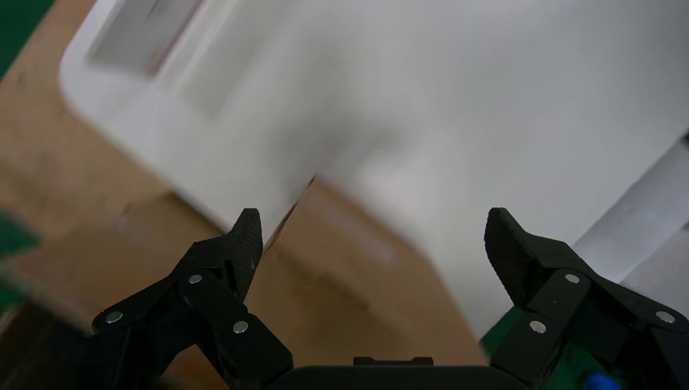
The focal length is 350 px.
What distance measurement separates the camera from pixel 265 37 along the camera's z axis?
31.6 cm

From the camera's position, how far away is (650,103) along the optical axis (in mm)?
367

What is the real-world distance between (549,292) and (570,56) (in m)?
0.343

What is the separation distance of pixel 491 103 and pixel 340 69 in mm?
155

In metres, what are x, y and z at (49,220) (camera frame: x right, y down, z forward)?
(-0.292, 0.021, 0.346)

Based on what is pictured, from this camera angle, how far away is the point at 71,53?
0.303 m

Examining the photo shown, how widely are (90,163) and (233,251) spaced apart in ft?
0.980

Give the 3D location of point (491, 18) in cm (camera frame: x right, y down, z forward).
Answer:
(13.7, -17.0, 33.0)

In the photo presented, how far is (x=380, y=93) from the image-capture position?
1.115 ft

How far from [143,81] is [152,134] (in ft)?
0.154

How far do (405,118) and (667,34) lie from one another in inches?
10.78

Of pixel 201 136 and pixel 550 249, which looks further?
pixel 201 136

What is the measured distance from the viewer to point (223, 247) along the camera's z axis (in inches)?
4.90

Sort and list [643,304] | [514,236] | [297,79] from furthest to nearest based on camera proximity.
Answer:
1. [297,79]
2. [514,236]
3. [643,304]

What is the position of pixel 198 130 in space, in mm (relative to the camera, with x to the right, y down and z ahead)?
(-138, -65, 332)

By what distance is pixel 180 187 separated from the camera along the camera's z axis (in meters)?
0.346

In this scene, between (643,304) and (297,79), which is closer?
(643,304)

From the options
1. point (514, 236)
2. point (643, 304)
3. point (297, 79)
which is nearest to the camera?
point (643, 304)

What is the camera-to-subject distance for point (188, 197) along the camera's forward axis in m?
0.350

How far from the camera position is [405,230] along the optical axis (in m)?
0.384

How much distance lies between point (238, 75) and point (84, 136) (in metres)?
0.155

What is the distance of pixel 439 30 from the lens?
0.329 m

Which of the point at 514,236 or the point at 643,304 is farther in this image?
the point at 514,236
